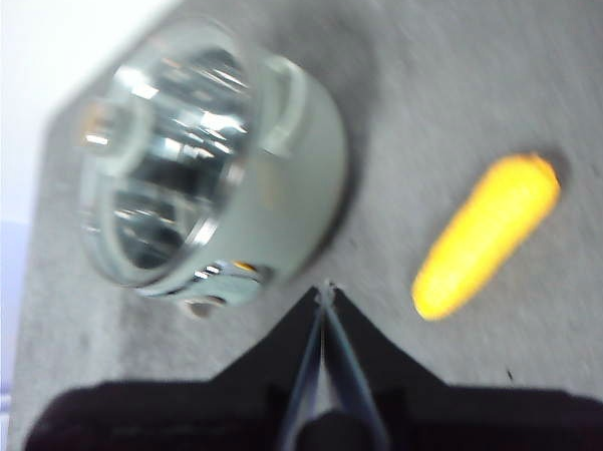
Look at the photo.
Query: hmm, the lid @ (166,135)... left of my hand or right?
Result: The lid @ (166,135)? left.
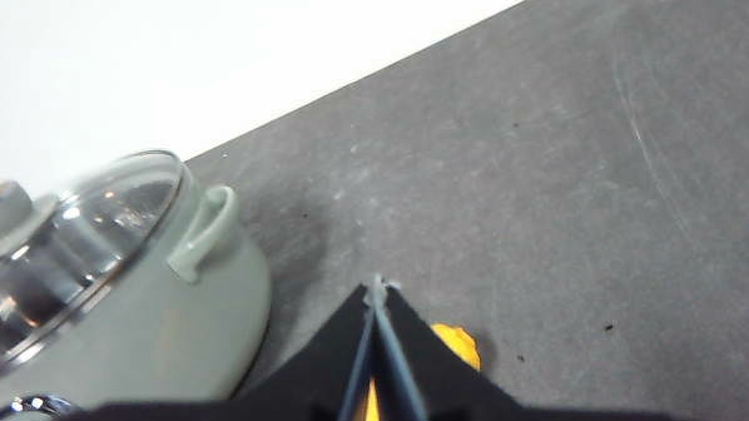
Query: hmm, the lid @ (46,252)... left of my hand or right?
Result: The lid @ (46,252)? left.
